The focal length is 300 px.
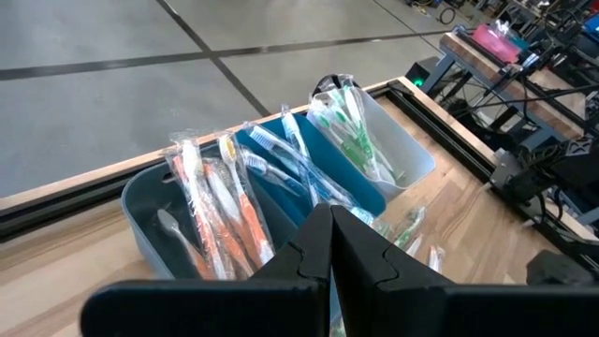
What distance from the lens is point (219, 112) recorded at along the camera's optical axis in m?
1.75

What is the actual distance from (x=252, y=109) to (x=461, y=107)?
149.5 cm

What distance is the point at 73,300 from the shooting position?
0.825 feet

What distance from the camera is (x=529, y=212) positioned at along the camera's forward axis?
0.62 metres

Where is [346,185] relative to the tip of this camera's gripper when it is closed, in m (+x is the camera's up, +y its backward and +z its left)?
(-0.002, -0.318, -0.054)

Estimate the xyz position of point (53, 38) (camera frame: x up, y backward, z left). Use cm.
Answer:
(70.6, -160.3, 132.4)

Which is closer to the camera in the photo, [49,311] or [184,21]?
[49,311]

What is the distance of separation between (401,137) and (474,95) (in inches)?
92.74

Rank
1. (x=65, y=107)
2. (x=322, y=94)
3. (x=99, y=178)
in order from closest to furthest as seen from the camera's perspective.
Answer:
(x=99, y=178) → (x=322, y=94) → (x=65, y=107)

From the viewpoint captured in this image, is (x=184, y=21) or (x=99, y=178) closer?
(x=99, y=178)

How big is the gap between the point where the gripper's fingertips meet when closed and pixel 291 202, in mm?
229

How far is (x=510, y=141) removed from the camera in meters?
1.75

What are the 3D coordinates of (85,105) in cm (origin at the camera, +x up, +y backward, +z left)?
(30.9, -141.3, 101.7)

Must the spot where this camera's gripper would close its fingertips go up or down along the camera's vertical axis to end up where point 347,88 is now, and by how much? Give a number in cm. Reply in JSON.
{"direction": "up", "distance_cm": 14.6}

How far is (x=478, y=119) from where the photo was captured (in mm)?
2322

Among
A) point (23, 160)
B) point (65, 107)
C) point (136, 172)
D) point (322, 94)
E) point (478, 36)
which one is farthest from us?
point (478, 36)

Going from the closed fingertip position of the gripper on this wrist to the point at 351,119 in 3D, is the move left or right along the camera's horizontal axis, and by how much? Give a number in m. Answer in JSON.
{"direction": "right", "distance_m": 0.066}

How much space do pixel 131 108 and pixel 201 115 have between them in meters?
0.34

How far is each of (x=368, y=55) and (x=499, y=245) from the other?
295.9cm

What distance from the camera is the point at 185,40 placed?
2077 millimetres

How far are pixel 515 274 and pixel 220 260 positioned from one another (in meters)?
0.51

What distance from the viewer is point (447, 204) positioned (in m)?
0.56

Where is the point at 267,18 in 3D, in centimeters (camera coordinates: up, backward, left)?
(142.5, -281.5, 31.9)

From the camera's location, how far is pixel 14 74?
1371 millimetres

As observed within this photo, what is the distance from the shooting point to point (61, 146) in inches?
48.76

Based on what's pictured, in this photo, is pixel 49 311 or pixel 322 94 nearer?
pixel 49 311

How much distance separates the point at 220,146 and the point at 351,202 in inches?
7.05
